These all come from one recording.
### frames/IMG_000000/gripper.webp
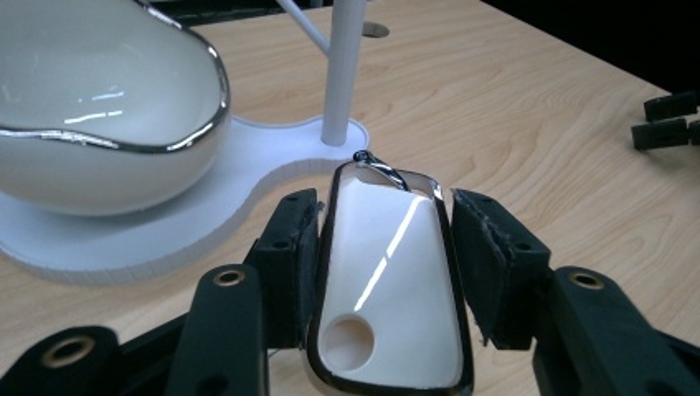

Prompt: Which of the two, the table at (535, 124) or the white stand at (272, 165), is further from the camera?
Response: the table

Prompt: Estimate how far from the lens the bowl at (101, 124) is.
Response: 236 millimetres

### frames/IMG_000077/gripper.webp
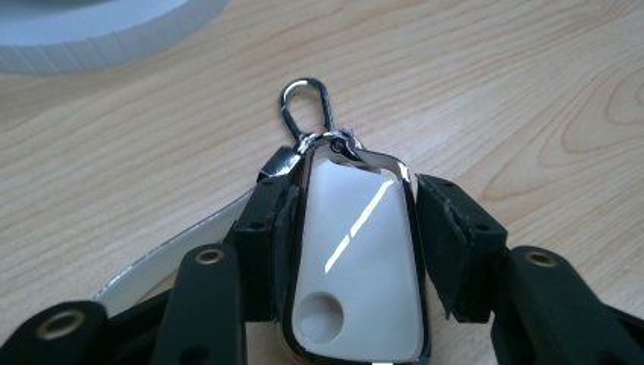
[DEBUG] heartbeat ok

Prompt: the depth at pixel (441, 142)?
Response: 138 millimetres

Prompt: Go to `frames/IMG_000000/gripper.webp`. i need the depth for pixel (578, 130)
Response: 359 millimetres

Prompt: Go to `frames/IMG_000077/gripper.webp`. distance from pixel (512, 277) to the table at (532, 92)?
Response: 124 millimetres

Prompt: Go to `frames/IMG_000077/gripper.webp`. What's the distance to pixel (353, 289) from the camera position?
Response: 78 millimetres

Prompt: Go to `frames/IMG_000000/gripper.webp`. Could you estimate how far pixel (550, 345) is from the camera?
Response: 68 millimetres

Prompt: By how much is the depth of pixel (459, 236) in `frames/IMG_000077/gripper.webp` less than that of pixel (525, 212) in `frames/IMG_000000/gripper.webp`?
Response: 204 millimetres

